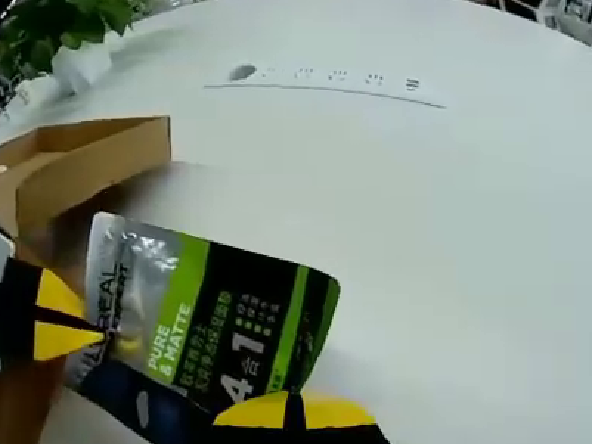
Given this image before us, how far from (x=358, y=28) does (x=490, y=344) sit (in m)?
0.48

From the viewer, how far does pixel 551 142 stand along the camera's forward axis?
22.9 centimetres

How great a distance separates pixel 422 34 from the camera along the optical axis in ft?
1.30

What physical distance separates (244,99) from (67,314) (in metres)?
0.28

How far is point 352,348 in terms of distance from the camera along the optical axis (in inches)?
6.18

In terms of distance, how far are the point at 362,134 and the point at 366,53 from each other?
7.18 inches

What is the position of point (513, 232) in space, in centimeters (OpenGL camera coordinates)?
(15.3, -0.3, -18.1)

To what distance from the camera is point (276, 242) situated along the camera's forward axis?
0.21 m

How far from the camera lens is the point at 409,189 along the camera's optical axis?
0.708 ft

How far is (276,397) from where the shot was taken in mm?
93

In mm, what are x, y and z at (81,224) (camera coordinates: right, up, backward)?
(-212, 3, -257)

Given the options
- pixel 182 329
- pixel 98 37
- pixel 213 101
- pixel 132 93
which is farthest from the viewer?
pixel 98 37

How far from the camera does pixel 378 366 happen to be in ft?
0.49

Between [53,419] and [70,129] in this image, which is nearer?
[53,419]

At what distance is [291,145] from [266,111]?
2.64 inches

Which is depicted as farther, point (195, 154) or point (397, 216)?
point (195, 154)

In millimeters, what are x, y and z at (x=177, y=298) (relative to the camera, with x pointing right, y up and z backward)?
(-60, -38, -147)

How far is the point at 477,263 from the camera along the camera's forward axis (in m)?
0.17

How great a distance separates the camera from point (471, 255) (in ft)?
0.58

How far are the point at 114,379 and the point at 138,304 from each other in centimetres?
5.2

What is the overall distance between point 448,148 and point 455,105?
0.08 metres

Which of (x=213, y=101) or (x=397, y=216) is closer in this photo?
(x=397, y=216)

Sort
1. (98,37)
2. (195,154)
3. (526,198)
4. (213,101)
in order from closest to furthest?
(526,198) < (195,154) < (213,101) < (98,37)
